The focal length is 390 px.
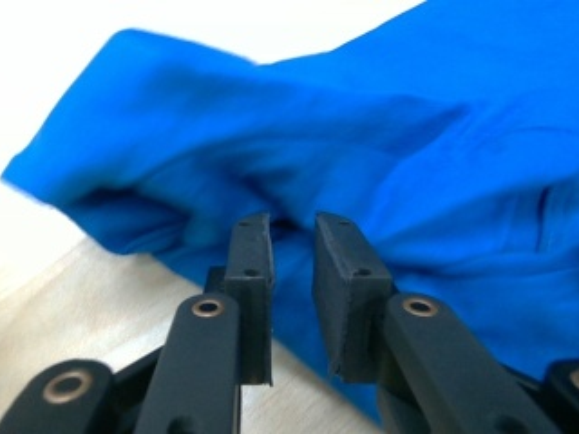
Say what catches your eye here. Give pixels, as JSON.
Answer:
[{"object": "blue garment", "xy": [384, 172]}]

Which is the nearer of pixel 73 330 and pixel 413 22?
pixel 73 330

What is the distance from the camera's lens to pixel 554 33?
0.210m

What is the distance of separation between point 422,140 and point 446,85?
0.050m

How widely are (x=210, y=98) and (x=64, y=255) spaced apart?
0.088 meters

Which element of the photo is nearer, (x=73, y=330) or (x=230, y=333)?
(x=230, y=333)

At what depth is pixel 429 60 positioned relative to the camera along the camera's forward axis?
7.66 inches

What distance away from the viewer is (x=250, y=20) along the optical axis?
0.755 ft

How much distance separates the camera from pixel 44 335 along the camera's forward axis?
4.92 inches

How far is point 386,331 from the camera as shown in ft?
0.227

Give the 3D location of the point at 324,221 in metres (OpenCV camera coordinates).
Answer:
(0.009, 0.001, 0.100)

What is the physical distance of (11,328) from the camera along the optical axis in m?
0.126

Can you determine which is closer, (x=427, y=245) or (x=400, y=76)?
(x=427, y=245)

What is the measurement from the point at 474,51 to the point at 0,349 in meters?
0.238

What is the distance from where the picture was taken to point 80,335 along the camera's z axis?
4.91 inches

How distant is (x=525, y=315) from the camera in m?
0.103

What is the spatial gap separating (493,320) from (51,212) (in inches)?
6.30

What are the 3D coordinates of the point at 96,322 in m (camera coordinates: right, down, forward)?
(-0.065, 0.036, 0.127)
